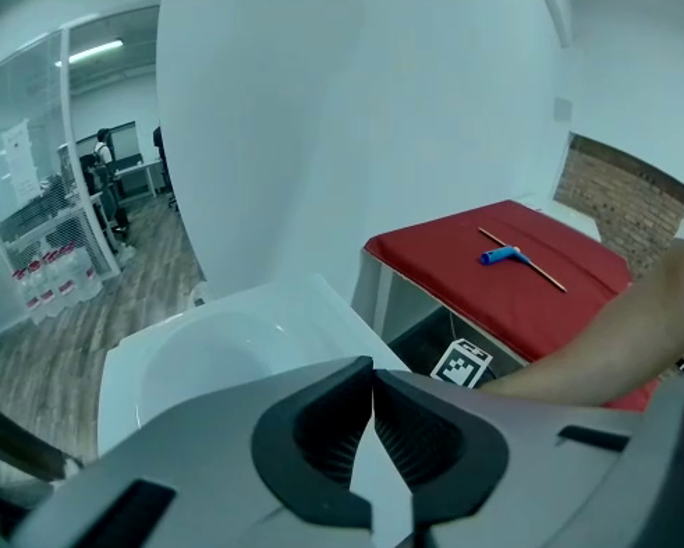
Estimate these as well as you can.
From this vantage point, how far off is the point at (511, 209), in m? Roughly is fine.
0.88 meters.
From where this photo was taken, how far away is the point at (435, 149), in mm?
532 millimeters.
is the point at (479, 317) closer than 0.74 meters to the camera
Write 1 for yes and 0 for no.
1
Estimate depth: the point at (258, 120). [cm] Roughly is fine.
30 centimeters.
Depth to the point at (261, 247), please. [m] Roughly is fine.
0.42 meters.
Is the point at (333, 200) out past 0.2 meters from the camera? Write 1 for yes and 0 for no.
1
